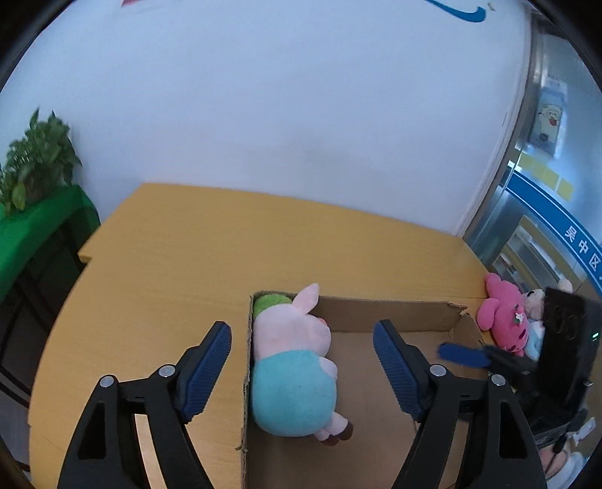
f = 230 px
Query: What's the camera's distance to the surface at <130, 153>? Answer in a sentence.
Result: From the viewpoint of this photo, the surface at <130, 153> is 553mm away.
Query: What's the camera's distance to the surface at <142, 216>? Answer in a sentence.
Result: From the viewpoint of this photo, the surface at <142, 216> is 505mm away.
Query: What's the camera's distance to the surface at <315, 442>? Answer in a sentence.
Result: From the viewpoint of this photo, the surface at <315, 442> is 235mm away.
Query: What's the camera's distance to the surface at <348, 247>? Answer in a sentence.
Result: From the viewpoint of this photo, the surface at <348, 247> is 604mm away.
